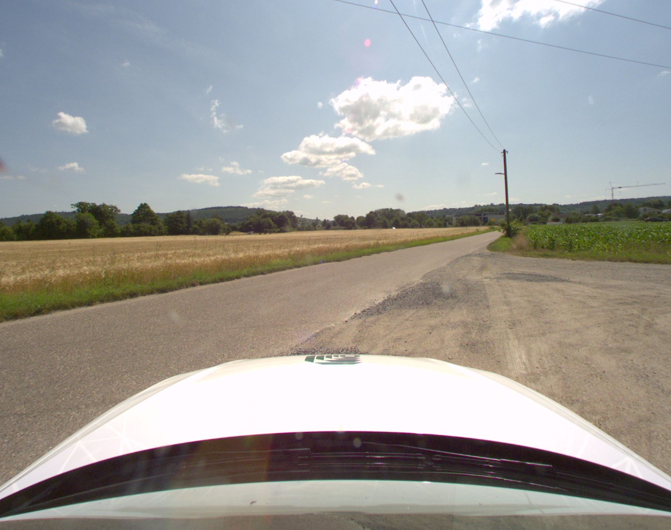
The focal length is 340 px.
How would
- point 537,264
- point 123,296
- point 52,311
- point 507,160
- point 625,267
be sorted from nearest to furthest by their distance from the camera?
point 52,311, point 123,296, point 625,267, point 537,264, point 507,160

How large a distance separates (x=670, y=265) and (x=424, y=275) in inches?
295

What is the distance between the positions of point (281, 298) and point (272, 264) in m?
4.82

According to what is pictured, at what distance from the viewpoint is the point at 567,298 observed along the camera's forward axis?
6.82 m

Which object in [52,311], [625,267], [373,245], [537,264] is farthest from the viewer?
[373,245]

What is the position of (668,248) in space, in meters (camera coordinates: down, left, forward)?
(-0.64, -11.86, 12.33)

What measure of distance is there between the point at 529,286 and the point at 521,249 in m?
9.31

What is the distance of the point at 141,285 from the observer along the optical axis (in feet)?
26.2

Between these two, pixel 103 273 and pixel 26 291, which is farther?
pixel 103 273

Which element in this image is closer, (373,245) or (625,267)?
(625,267)

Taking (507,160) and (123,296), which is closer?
(123,296)

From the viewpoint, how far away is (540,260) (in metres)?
13.1

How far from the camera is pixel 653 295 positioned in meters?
6.85

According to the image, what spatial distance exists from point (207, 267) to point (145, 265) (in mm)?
1926

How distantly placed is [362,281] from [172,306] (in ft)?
15.4

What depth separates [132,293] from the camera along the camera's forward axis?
24.1ft

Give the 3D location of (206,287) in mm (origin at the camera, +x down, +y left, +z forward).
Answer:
(540, 3260, 8486)

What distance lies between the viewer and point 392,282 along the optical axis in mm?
9162

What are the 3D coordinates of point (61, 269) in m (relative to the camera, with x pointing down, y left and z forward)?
(0.12, 7.41, 9.01)

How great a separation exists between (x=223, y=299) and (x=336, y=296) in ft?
7.77

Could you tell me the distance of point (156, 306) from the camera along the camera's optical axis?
6601 mm

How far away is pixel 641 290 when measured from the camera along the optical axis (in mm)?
7369

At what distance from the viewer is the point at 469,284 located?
8179 mm
